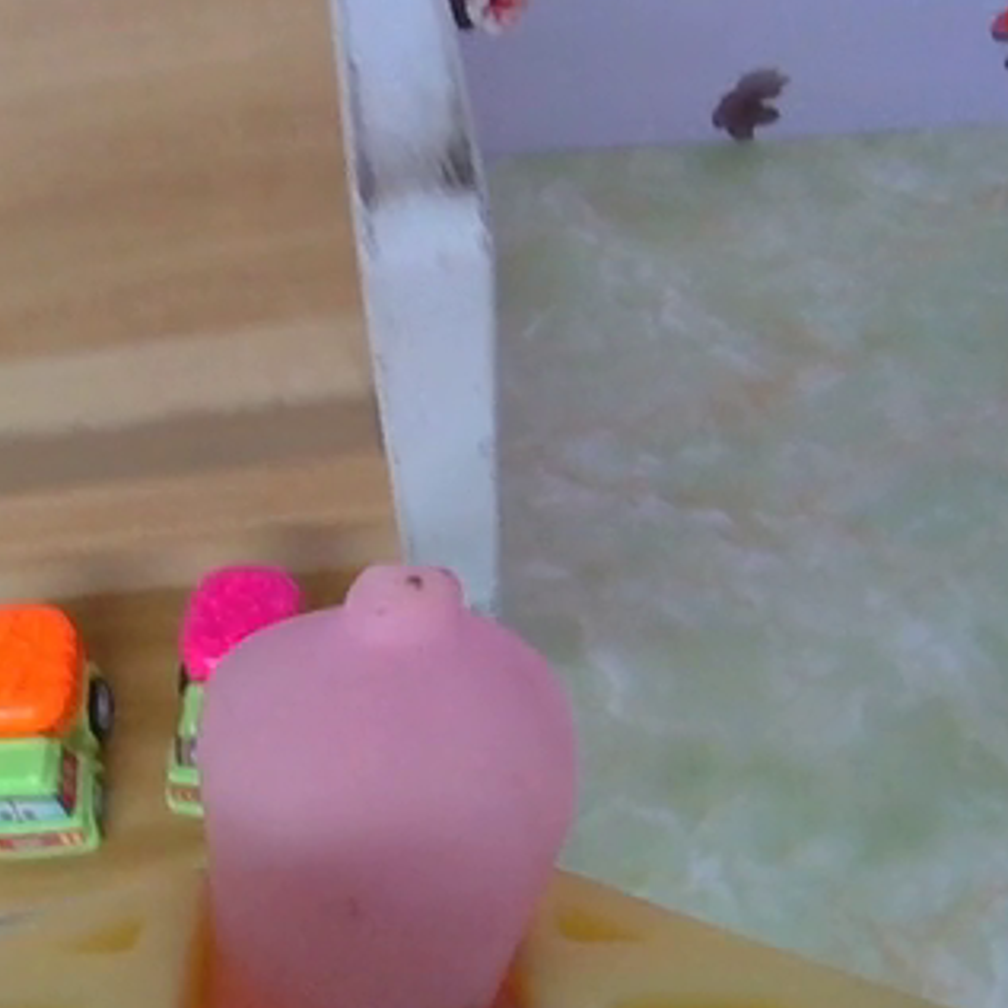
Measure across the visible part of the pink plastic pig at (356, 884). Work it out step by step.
Actual size ≈ 2.1 cm
Endpoints: (209, 879), (543, 891)
Apparent size = √((543 - 209)² + (891 - 879)²) = 334 px
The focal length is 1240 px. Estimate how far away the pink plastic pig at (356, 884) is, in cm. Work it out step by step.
Distance from the camera = focal length · actual size / apparent size = 1240 · 2.1 / 334 = 7.8 cm
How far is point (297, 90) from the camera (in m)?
0.157
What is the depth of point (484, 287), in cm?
11.4
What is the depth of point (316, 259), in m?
0.140
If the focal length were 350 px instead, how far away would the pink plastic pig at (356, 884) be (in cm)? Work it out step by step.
Distance from the camera = focal length · actual size / apparent size = 350 · 2.1 / 334 = 2.2 cm
